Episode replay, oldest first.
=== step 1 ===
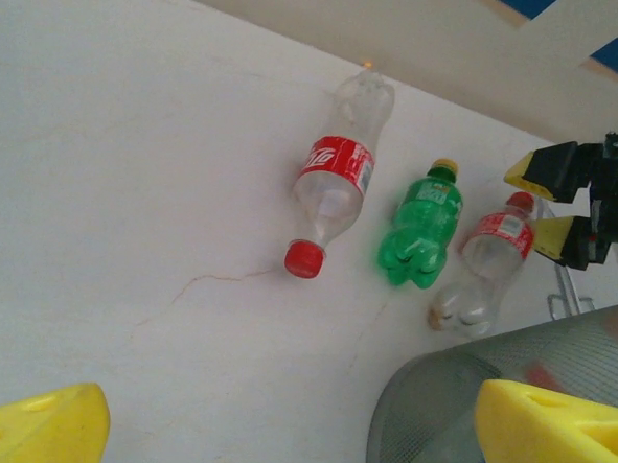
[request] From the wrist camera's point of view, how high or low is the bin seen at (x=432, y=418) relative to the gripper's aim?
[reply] Target offset 17.8 centimetres down.
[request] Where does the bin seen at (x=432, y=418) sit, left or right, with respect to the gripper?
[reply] Right, no doubt.
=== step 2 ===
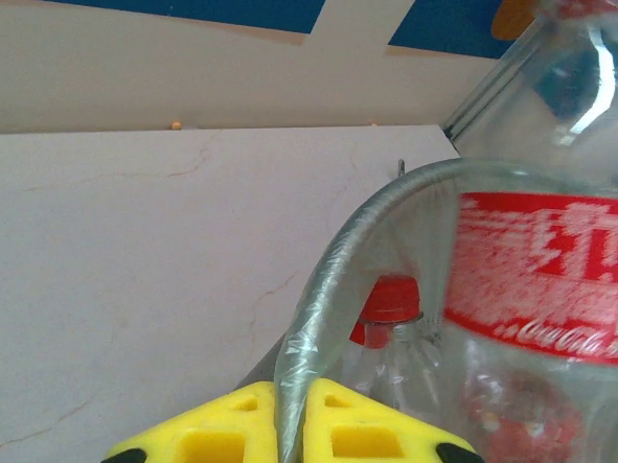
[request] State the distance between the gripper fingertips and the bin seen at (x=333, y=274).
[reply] That's about 3.5 centimetres.
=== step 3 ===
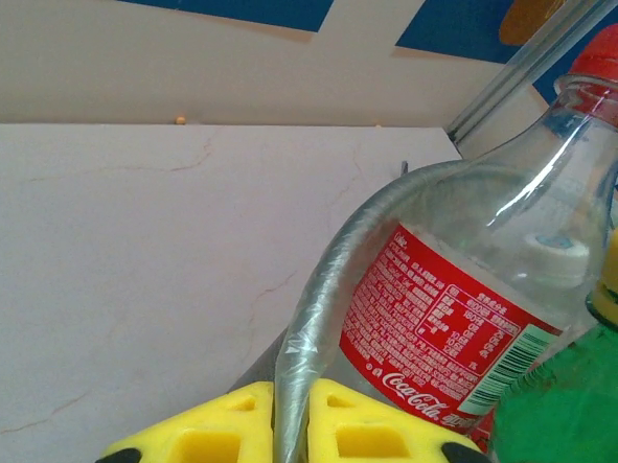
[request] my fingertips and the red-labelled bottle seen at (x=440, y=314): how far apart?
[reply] Approximately 5.9 centimetres.
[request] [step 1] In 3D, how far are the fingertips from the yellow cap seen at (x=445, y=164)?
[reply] Roughly 42.3 centimetres.
